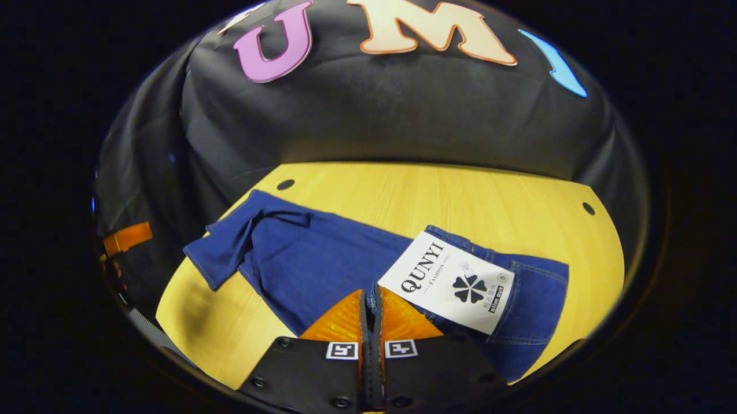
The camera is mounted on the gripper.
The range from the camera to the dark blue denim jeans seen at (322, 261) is twenty-four centimetres.
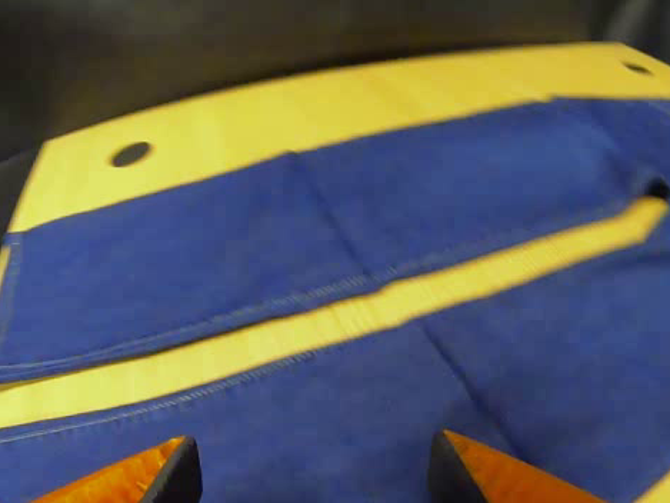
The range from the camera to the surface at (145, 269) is thirty centimetres.
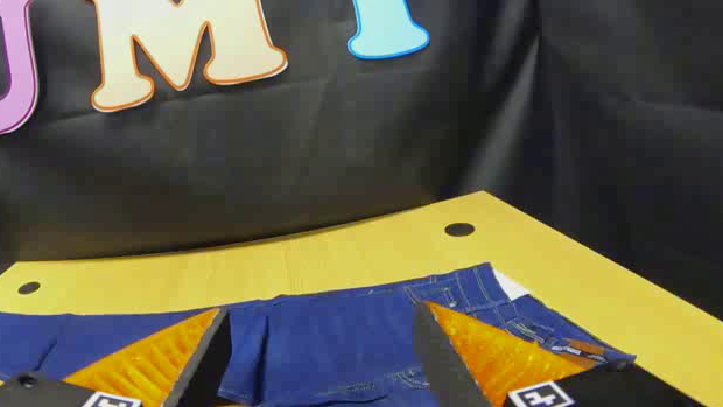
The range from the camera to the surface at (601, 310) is thirty-five centimetres.
